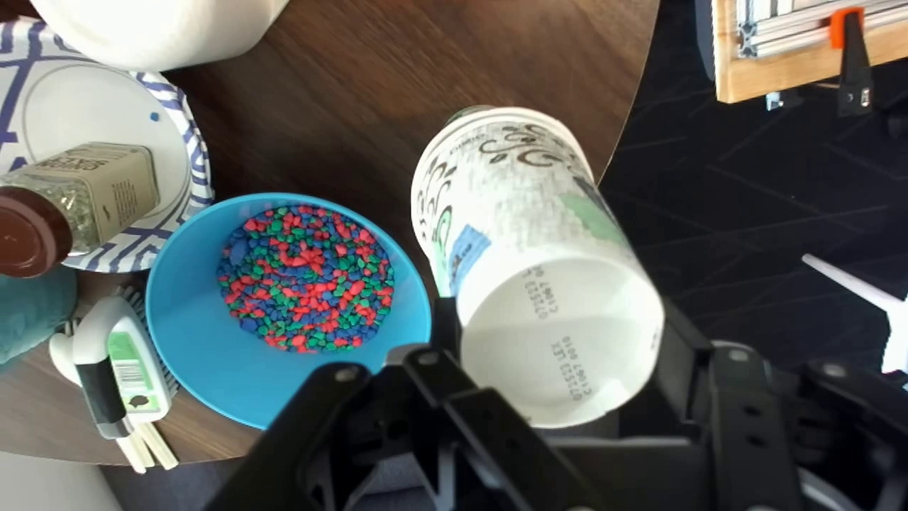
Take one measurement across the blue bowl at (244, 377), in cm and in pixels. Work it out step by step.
Real span ~ 16.2 cm
Edges: (161, 357), (391, 239)
Span in the image = sqrt((391 - 161)**2 + (357 - 239)**2) = 259 px
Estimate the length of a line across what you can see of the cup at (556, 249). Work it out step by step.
Real span ~ 5.7 cm
Edges: (456, 303), (615, 219)
Span in the image = sqrt((615 - 456)**2 + (303 - 219)**2) = 180 px
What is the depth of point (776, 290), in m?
1.655
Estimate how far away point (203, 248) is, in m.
0.332
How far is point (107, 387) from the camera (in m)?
0.343
